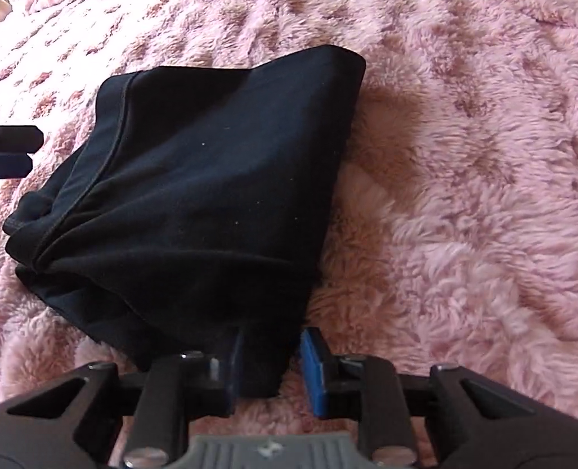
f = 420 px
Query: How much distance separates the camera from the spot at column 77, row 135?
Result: It's roughly 38.4cm from the lens.
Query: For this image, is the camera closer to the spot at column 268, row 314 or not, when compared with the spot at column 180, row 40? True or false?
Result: true
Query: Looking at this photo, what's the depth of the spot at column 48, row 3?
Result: Its depth is about 101.0cm.
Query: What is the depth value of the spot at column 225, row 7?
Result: Close to 46.0cm.
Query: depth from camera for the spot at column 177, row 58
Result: Estimated at 41.3cm.
